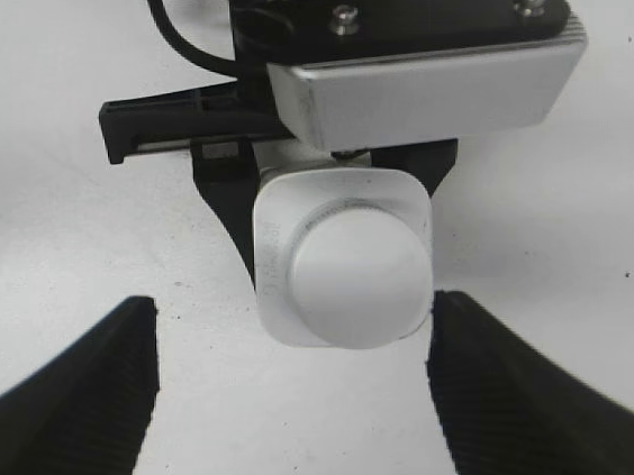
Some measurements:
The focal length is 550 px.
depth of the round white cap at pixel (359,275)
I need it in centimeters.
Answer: 15.5 centimeters
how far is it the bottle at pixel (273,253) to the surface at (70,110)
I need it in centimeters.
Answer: 15.5 centimeters
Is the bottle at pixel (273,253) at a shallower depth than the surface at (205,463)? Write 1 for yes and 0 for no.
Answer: 1
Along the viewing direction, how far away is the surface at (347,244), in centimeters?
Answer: 15.3 centimeters
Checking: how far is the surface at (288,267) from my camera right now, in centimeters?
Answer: 16.3 centimeters
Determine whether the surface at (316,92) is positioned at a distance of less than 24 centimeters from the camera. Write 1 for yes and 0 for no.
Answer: 1
